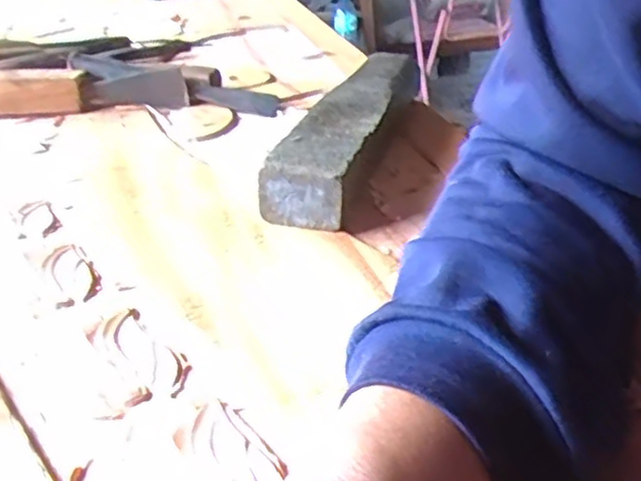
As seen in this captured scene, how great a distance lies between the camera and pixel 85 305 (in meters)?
0.376

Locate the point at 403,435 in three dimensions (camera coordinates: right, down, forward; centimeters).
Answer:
(2.3, 5.5, 19.9)

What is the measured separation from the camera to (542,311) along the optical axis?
237 millimetres

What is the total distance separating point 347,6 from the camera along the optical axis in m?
2.484

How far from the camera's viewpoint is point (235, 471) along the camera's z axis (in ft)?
0.912

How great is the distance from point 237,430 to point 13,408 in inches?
3.95

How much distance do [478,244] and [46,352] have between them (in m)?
0.215

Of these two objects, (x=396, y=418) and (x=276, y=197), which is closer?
(x=396, y=418)

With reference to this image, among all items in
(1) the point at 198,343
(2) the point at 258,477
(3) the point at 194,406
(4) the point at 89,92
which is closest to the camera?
(2) the point at 258,477

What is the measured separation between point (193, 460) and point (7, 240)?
8.95 inches

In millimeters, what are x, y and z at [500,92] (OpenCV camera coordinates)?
(79, -65, 305)

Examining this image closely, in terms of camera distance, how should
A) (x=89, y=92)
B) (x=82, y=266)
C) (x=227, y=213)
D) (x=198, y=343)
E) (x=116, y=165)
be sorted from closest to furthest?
(x=198, y=343) → (x=82, y=266) → (x=227, y=213) → (x=116, y=165) → (x=89, y=92)

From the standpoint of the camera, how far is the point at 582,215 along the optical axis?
273mm

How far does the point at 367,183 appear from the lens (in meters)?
0.497

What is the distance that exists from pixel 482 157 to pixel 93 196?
292mm

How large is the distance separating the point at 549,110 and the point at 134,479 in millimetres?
219

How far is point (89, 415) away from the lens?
12.01 inches

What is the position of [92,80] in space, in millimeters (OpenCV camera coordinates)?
(-201, -141, 620)

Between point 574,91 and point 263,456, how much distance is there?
0.618 feet

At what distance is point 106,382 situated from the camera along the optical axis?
32.0cm

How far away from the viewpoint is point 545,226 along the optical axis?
10.51 inches

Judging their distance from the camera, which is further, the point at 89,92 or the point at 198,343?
the point at 89,92

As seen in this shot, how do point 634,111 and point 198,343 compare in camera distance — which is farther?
point 198,343
